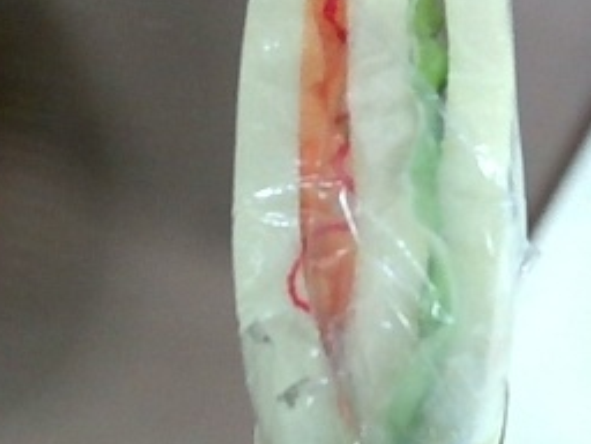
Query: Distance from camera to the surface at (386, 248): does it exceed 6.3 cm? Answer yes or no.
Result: yes
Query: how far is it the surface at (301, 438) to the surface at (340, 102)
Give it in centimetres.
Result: 4.7
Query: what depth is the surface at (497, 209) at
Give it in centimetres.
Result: 11.9
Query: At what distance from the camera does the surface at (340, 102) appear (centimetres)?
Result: 12.8
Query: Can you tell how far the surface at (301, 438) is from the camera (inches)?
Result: 4.9
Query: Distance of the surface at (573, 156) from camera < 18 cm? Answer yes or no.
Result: no
